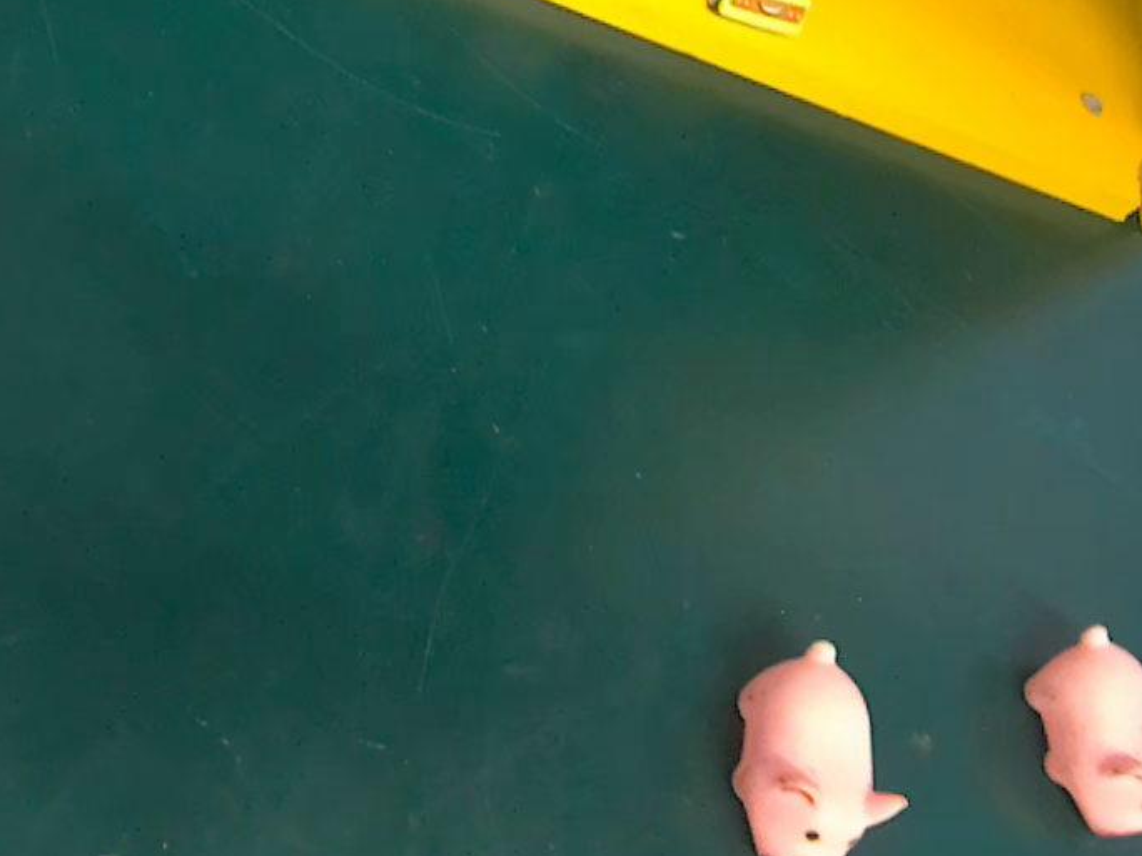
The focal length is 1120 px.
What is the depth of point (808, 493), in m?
0.315
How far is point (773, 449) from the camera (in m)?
0.317
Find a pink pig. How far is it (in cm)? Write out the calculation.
Position in the image: (808, 791)
Opposite edges: (738, 795), (870, 738)
Span in the image = √((870 - 738)² + (795 - 738)²) = 144 px
Real span ≈ 3.3 cm
Depth = focal length × real span / span in the image = 1120 × 3.3 / 144 = 25.7 cm
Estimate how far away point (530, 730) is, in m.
0.265
